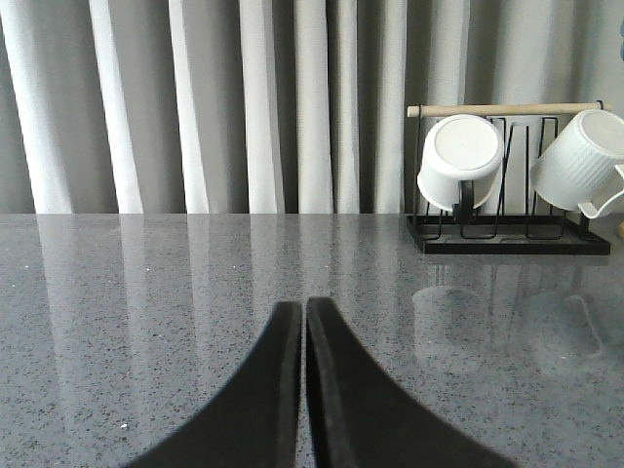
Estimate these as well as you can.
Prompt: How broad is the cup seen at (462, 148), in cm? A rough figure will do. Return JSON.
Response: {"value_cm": 8}

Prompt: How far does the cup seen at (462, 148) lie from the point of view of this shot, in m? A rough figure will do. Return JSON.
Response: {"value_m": 0.55}

